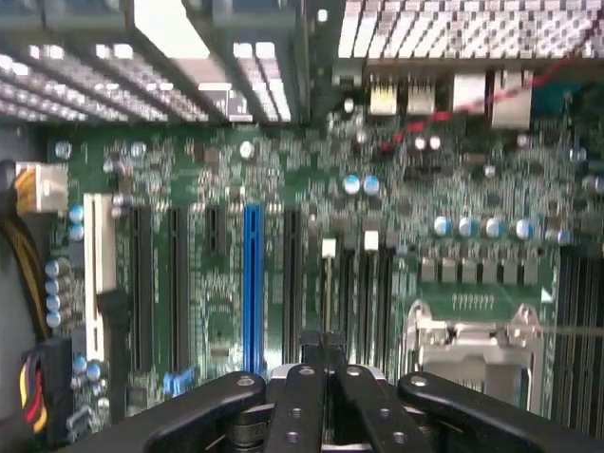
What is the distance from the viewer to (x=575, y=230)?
19.2 centimetres

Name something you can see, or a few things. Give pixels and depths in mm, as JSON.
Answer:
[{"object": "CPU socket", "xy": [472, 347], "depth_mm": 194}]

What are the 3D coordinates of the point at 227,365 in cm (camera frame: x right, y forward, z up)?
(-4.1, 20.5, -7.7)

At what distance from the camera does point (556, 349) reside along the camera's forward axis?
0.647 ft

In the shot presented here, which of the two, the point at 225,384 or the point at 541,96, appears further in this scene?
the point at 541,96

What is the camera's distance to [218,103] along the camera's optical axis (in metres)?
0.161

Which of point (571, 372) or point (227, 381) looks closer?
point (227, 381)

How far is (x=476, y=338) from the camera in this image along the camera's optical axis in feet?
0.638

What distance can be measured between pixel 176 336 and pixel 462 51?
0.193 meters

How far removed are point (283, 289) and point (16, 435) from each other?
0.429 feet

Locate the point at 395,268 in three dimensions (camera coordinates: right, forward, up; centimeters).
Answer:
(4.9, 19.8, -2.2)

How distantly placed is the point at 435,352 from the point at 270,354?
0.288ft

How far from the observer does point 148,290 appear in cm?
20.2

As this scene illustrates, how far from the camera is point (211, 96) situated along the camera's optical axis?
0.495 feet

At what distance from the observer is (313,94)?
0.606 feet

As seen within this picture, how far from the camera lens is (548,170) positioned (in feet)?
0.636

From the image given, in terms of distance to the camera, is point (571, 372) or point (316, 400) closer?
point (316, 400)
